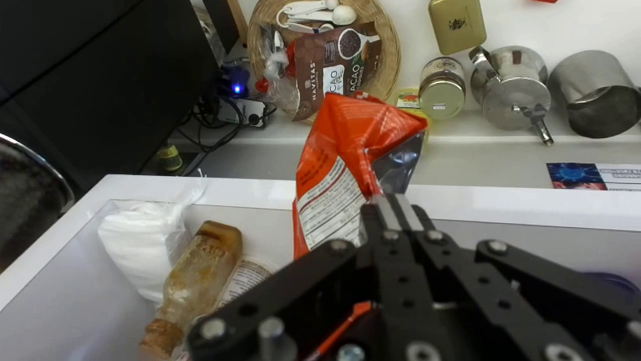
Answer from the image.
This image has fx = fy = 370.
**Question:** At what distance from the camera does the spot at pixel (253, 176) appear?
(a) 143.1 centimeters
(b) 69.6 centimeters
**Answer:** b

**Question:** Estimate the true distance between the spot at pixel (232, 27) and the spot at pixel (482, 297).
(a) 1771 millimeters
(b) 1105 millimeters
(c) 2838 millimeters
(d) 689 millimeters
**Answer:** d

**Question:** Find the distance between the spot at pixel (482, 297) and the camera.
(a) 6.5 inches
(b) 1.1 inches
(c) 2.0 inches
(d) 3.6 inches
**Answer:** d

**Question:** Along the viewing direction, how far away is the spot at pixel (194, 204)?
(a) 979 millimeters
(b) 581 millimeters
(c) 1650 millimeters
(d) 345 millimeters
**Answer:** d

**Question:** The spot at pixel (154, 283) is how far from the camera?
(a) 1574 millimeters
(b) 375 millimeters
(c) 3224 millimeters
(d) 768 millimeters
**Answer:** b

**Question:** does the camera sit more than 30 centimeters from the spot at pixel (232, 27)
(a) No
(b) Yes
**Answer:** b

